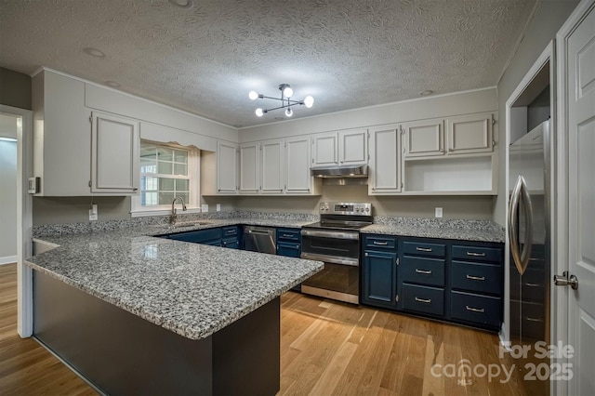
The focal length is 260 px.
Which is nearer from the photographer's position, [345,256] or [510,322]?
[510,322]

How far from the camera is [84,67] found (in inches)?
90.3

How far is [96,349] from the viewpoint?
153cm

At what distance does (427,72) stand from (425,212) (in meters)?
1.65

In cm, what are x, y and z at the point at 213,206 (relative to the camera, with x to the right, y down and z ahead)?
(-139, 15, 433)

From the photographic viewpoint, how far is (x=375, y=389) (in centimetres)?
175

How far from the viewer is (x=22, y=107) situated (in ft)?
7.79

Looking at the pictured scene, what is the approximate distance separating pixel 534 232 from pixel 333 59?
1838 millimetres

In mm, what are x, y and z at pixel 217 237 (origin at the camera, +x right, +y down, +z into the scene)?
(-1082, 532, 3533)

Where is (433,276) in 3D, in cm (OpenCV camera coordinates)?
(137, 79, 264)

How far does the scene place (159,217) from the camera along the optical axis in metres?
3.50

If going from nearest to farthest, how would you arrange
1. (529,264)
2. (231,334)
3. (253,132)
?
(231,334)
(529,264)
(253,132)

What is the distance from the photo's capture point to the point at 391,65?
2285mm

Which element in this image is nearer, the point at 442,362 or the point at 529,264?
the point at 529,264

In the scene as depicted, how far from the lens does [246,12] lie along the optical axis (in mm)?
1613

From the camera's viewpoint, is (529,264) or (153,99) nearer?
(529,264)

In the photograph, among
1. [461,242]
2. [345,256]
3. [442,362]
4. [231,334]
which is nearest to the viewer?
[231,334]

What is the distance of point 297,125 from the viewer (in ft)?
12.8

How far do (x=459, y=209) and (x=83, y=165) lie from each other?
4042 mm

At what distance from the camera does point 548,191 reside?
1327 millimetres

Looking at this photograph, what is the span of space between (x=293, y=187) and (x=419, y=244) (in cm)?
190

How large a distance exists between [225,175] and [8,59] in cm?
250

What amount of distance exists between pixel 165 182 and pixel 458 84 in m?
3.86
